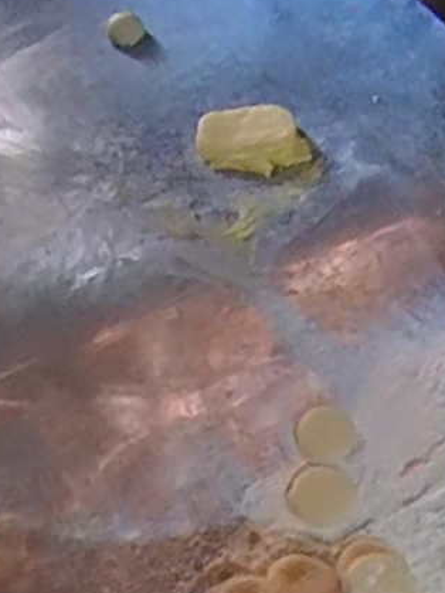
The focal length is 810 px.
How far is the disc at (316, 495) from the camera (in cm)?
55.4
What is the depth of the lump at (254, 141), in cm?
74.1
